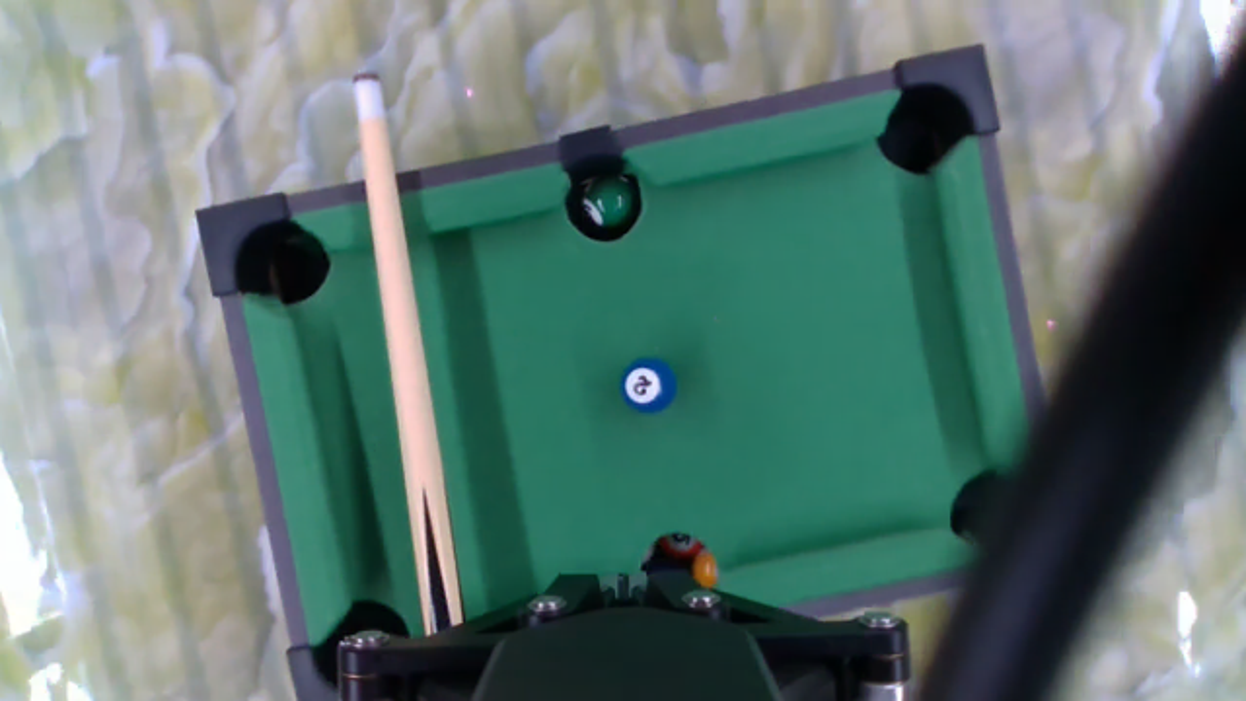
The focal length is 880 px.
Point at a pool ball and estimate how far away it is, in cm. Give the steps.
Location: (647, 388)
Edge pixels: (622, 385), (674, 385)
Span in pixels = 674 − 622 = 52 px
Real span ≈ 2.3 cm
Distance from the camera = focal length × real span ÷ span in pixels = 880 × 2.3 ÷ 52 = 38.9 cm
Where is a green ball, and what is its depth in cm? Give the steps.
Location: (608, 193)
Edge pixels: (583, 202), (633, 202)
Span in pixels = 633 − 583 = 50 px
Real span ≈ 2.3 cm
Distance from the camera = focal length × real span ÷ span in pixels = 880 × 2.3 ÷ 50 = 40.5 cm
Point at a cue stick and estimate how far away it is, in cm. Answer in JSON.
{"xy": [400, 310], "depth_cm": 36.3}
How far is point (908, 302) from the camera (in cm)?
39.2
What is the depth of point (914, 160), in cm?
39.5
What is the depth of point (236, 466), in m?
0.450
